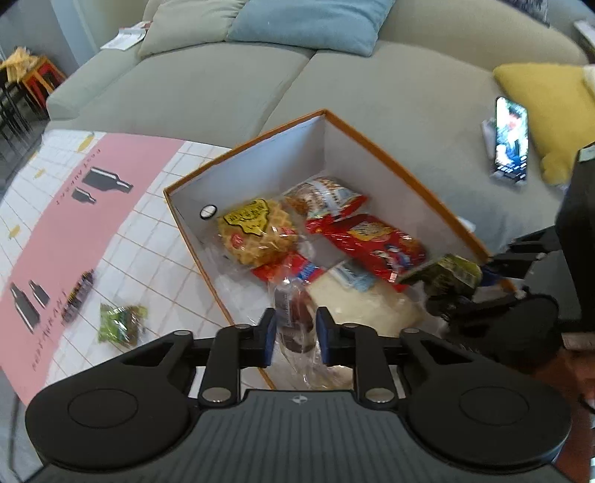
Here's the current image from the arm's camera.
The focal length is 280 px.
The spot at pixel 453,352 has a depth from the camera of 76 mm.
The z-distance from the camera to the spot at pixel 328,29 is 548 mm.
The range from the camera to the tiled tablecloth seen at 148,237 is 378 mm.
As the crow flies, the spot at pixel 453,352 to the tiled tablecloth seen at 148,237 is 414 mm.
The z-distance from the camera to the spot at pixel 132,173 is 449 mm.
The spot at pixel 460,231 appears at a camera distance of 235 mm.
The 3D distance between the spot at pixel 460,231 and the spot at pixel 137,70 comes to 1049 mm.
